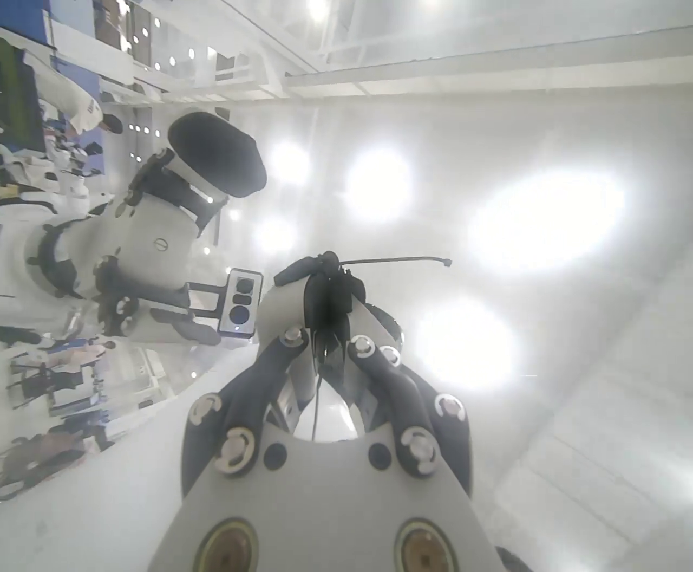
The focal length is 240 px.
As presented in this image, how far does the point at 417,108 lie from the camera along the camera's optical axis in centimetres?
226.2

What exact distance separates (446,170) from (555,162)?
727 millimetres

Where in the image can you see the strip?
[448, 262]

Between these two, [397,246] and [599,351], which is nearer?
[599,351]

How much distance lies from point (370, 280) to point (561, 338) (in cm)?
161.3

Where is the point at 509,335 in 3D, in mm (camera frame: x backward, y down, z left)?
(-1821, 387, -1330)

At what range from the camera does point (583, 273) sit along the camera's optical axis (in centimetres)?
157.2

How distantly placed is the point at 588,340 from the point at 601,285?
359mm

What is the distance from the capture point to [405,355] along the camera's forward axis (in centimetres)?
242.8

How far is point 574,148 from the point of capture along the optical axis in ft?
5.197

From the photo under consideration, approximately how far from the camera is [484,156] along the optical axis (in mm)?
1923

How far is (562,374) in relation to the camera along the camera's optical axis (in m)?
1.644

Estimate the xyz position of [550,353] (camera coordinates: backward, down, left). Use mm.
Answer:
(-1683, 482, -1512)

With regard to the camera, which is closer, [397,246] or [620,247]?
[620,247]

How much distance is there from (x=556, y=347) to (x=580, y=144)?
134.5 centimetres

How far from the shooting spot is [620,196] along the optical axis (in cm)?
134.1

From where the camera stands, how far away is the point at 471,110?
1.972m

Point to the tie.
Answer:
(393, 260)
